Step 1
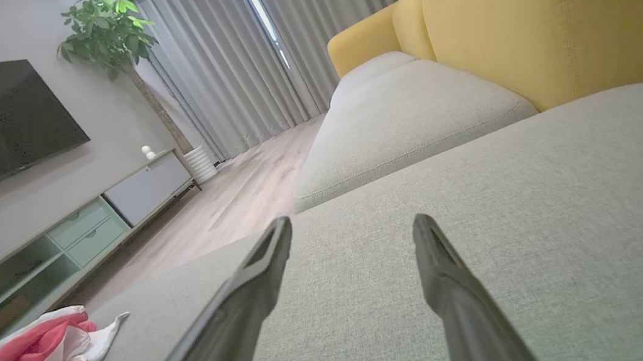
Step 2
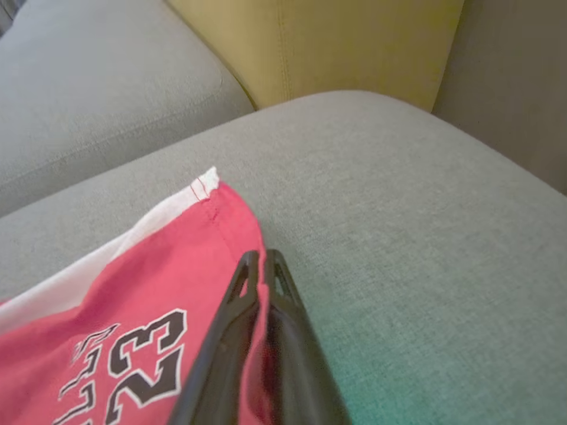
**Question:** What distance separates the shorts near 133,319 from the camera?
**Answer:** around 0.4 ft

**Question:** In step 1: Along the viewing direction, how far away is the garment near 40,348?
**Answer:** around 1.2 ft

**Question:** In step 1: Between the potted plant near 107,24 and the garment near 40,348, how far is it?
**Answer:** around 10.9 ft

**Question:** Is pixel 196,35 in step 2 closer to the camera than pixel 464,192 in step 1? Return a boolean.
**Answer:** false

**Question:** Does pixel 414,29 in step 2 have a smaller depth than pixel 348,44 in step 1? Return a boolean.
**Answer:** true

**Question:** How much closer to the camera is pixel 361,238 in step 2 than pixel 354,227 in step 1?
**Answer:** 0.6 ft

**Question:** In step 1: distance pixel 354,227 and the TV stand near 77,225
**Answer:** around 7.5 ft

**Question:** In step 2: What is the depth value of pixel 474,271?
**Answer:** around 0.5 ft

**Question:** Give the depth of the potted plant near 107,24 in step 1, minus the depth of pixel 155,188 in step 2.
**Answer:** 8.7 ft

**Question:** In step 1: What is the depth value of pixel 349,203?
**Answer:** around 1.4 ft

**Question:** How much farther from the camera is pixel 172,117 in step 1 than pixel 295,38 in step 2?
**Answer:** 10.9 ft

